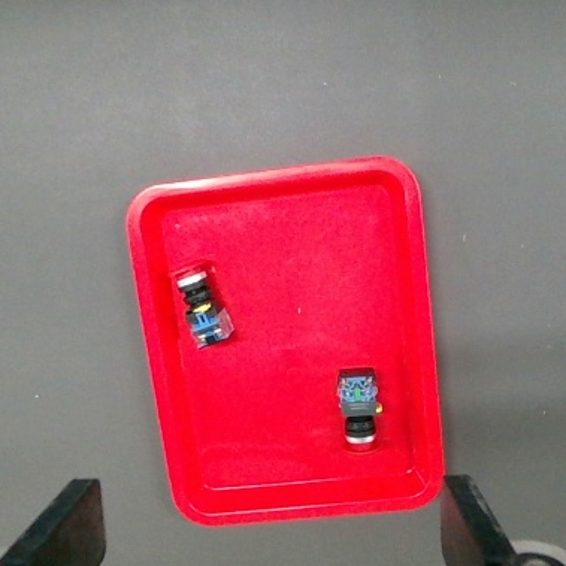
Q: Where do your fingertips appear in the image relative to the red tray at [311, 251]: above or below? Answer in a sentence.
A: In the image, the fingertips are below the red tray at [311, 251].
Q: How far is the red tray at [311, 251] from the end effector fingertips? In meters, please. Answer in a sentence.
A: Right now, the red tray is 0.397 m from the gripper tips.
